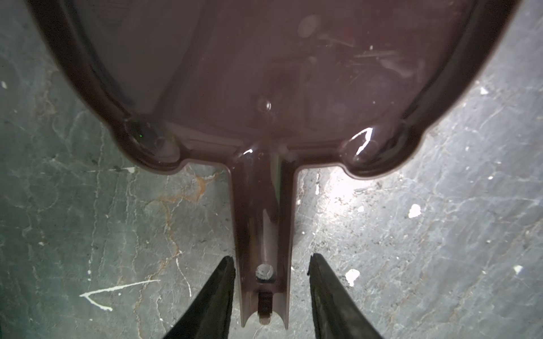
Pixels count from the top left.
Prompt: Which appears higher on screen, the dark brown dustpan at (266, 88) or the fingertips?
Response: The dark brown dustpan at (266, 88).

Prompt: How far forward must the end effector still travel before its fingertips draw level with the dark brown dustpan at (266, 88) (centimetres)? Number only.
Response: 3

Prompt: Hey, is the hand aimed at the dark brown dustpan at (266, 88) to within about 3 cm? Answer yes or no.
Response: No.

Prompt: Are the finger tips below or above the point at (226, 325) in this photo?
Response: Above.

